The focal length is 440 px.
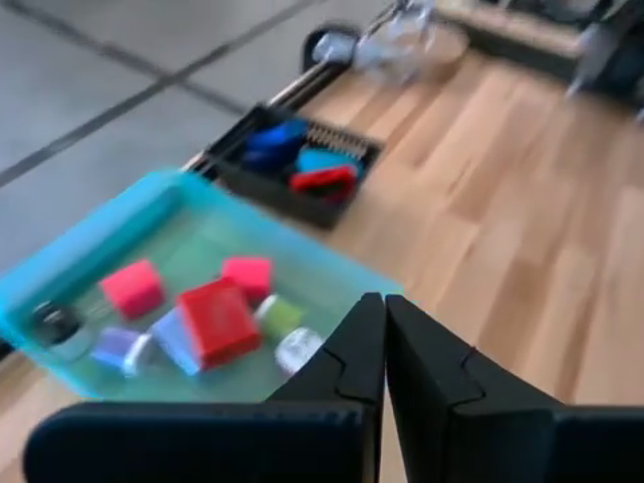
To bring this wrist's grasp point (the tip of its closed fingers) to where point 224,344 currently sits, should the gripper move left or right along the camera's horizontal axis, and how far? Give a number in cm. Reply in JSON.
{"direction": "left", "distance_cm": 8.6}

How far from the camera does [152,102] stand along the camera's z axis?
6.936 feet

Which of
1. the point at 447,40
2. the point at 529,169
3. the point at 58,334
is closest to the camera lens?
the point at 58,334

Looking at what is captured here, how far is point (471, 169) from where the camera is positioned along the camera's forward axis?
1.747 feet

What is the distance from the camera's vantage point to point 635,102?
2.100 feet

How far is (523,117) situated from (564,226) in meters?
0.209

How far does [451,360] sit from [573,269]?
44.2 cm

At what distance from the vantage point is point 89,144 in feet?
6.206

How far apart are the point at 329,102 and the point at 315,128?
5.55 inches

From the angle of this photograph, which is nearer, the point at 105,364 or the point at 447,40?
the point at 105,364

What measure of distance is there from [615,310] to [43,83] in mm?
2546

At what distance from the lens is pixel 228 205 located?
399 mm

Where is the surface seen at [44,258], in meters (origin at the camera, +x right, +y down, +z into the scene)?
(-0.225, 0.014, 0.362)

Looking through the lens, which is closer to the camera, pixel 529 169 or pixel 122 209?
pixel 122 209

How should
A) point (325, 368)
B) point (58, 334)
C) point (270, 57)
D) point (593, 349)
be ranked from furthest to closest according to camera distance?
point (270, 57)
point (593, 349)
point (58, 334)
point (325, 368)

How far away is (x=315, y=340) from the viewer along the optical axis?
34.5 centimetres

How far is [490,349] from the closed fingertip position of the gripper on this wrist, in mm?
312

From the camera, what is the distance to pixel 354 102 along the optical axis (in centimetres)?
61.4

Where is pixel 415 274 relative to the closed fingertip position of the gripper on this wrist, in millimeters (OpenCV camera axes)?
(78, 13, 321)

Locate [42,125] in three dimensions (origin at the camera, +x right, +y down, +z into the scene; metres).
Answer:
(-1.230, -0.511, 1.960)

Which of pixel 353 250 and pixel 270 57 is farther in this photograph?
pixel 270 57

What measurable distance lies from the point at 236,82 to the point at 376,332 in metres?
2.382

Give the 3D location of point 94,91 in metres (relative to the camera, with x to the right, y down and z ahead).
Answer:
(-1.095, -0.721, 2.140)

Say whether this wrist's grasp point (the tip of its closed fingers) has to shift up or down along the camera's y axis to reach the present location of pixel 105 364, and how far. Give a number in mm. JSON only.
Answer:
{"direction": "down", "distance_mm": 80}

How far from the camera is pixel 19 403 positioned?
0.336 meters

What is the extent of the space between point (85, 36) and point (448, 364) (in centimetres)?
299.4

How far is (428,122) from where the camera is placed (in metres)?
0.593
